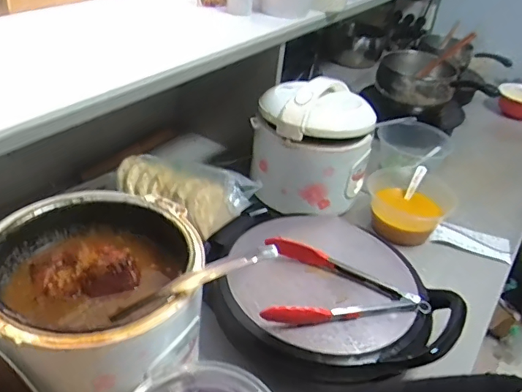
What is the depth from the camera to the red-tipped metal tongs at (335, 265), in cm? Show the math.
Edge pixels: (265, 241), (430, 310)
Actual span across the line of sight ≈ 25.7 cm
Span in the image = √((430 - 265)² + (310 - 241)²) = 179 px
Focal length ≈ 500 px
Depth = focal length × actual span / span in the image = 500 × 25.7 / 179 = 71.8 cm
